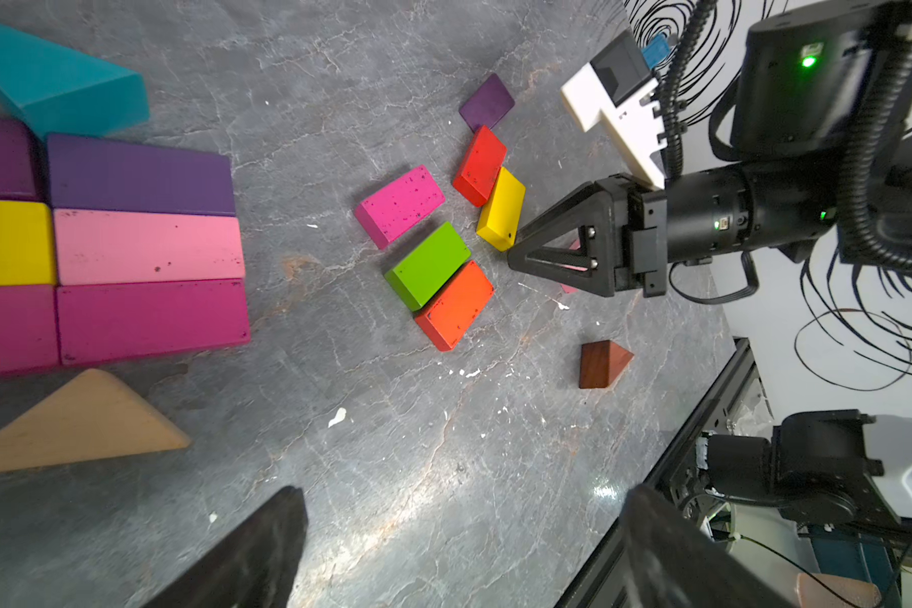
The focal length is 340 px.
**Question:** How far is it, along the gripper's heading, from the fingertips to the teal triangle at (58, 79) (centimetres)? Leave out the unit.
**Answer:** 8.7

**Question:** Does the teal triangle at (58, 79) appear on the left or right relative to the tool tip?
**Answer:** left

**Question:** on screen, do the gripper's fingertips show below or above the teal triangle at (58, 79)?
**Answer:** below

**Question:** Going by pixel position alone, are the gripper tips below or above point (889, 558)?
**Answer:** above

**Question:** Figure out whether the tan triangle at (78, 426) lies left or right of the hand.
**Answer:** left

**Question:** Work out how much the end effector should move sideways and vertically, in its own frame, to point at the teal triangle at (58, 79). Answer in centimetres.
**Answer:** left: 15.0 / up: 10.2

